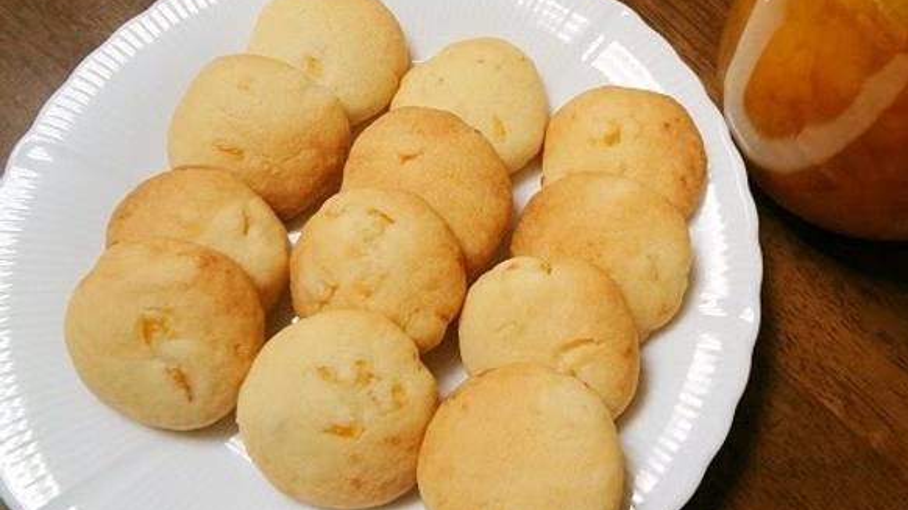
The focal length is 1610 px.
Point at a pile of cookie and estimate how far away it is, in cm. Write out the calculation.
Pixel: (398, 273)
Edge pixels: (113, 217), (660, 325)
Apparent size = √((660 − 113)² + (325 − 217)²) = 558 px
Real size ≈ 14.5 cm
Depth = focal length × real size ÷ apparent size = 1610 × 14.5 ÷ 558 = 41.8 cm
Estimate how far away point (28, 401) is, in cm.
41.3
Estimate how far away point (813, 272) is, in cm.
48.3
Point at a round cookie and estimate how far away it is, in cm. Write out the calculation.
Pixel: (523, 467)
Edge pixels: (423, 443), (623, 492)
Apparent size = √((623 − 423)² + (492 − 443)²) = 206 px
Real size ≈ 5.0 cm
Depth = focal length × real size ÷ apparent size = 1610 × 5.0 ÷ 206 = 39.1 cm
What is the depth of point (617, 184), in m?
0.438
